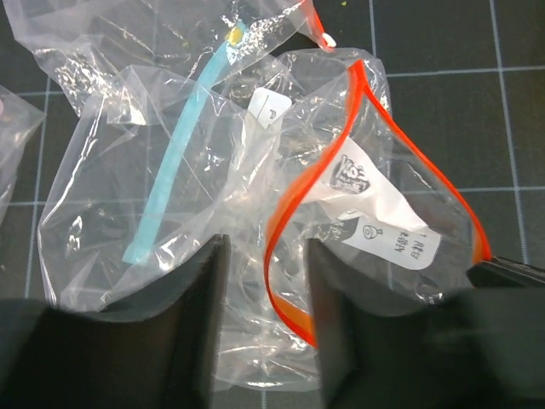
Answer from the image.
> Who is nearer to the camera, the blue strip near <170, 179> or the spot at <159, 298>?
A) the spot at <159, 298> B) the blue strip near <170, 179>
A
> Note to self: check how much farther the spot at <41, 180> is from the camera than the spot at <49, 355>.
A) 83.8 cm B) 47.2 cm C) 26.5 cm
C
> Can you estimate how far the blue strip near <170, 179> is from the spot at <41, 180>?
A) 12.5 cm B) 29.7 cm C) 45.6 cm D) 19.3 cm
A
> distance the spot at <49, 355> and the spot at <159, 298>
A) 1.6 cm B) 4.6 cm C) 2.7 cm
B
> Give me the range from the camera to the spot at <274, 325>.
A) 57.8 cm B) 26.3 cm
B
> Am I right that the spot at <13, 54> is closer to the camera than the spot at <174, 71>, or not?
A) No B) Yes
A
